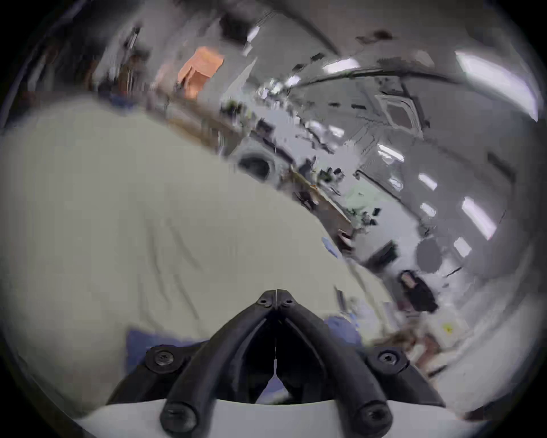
please estimate depth for the point at (x=316, y=221)
[A] 1.44 m [B] 2.75 m [C] 0.75 m [D] 0.40 m
-> [A] 1.44 m
please estimate depth for the point at (x=359, y=226)
[A] 4.05 m [B] 8.07 m
-> [A] 4.05 m
please estimate depth for the point at (x=198, y=281)
[A] 1.05 m [B] 0.28 m [C] 0.15 m [D] 0.55 m
-> [B] 0.28 m
please estimate depth for the point at (x=186, y=133)
[A] 1.28 m [B] 2.36 m
-> [A] 1.28 m
please estimate depth for the point at (x=374, y=117)
[A] 11.11 m [B] 5.69 m
-> [B] 5.69 m
please estimate depth for the point at (x=207, y=196)
[A] 0.52 m [B] 1.82 m [C] 0.97 m [D] 0.28 m
-> [A] 0.52 m
how far between the point at (x=186, y=133) and the point at (x=148, y=260)
[A] 3.12 m [B] 0.74 m [C] 1.51 m [D] 0.36 m
-> [C] 1.51 m
